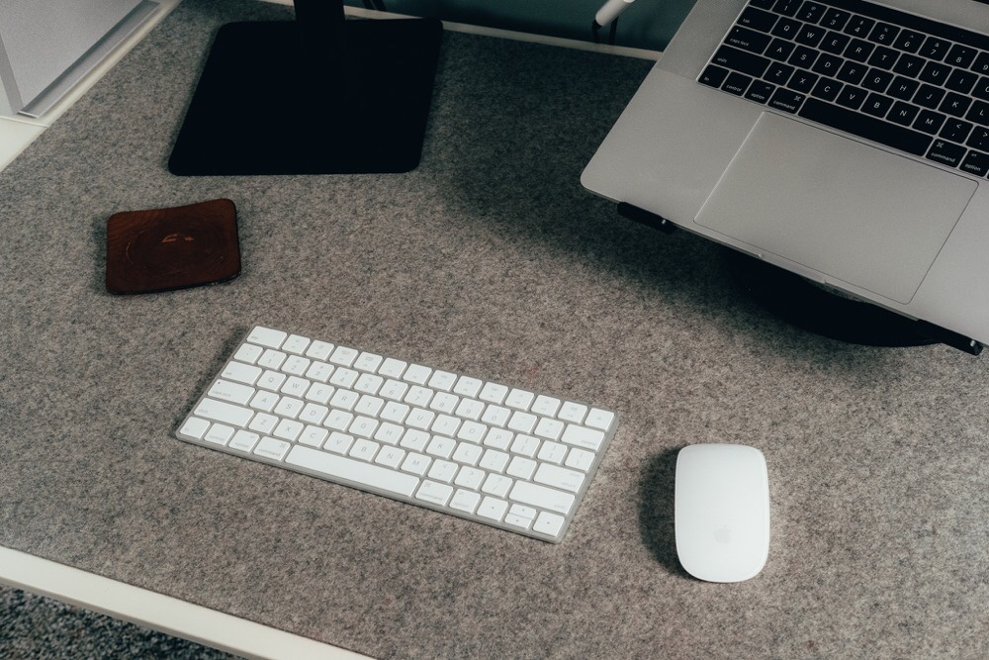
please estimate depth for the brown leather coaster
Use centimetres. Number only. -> 99.0
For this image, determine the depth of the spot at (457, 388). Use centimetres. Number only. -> 88.7
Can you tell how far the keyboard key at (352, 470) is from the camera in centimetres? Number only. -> 86.2
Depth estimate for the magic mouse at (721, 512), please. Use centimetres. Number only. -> 81.5
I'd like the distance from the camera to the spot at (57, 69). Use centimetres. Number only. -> 112.7
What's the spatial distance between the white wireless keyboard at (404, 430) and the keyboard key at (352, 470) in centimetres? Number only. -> 4.6
